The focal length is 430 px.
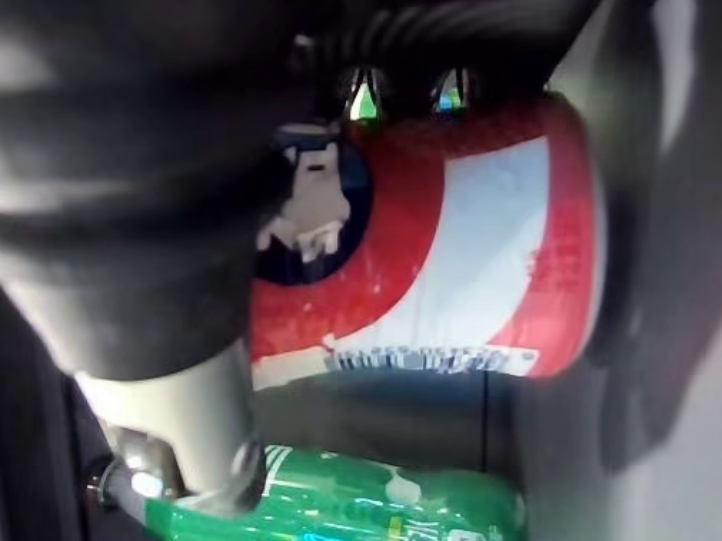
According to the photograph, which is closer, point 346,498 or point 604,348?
point 604,348

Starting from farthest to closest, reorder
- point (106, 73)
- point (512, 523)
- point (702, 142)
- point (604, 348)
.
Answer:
1. point (512, 523)
2. point (604, 348)
3. point (702, 142)
4. point (106, 73)

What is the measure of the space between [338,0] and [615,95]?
6.8 cm

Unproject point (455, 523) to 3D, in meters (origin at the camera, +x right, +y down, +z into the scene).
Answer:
(0.041, 0.112, 0.194)

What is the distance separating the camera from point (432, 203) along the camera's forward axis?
0.287 feet

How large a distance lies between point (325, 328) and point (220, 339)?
25mm

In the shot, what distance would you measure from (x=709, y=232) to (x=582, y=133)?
0.099 ft

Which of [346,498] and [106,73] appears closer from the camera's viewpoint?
[106,73]

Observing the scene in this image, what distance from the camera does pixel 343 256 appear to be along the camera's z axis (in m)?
0.087

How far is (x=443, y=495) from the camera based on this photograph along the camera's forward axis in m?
0.203

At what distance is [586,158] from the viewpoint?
85 mm

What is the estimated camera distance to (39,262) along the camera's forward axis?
0.170ft

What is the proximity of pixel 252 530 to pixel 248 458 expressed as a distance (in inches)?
6.05

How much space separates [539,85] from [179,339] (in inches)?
4.38

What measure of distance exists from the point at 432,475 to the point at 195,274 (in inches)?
7.59

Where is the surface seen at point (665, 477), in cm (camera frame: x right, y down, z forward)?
(5.2, 3.5, 7.8)

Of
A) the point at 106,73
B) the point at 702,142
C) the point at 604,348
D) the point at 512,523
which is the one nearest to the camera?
the point at 106,73

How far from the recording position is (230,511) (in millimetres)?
91

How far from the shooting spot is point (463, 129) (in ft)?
0.302

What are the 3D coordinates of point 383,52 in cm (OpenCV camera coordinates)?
(0.5, -4.6, 9.2)

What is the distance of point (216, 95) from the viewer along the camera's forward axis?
0.168 ft

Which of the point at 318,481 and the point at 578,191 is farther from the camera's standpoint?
the point at 318,481

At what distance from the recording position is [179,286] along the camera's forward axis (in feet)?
0.197
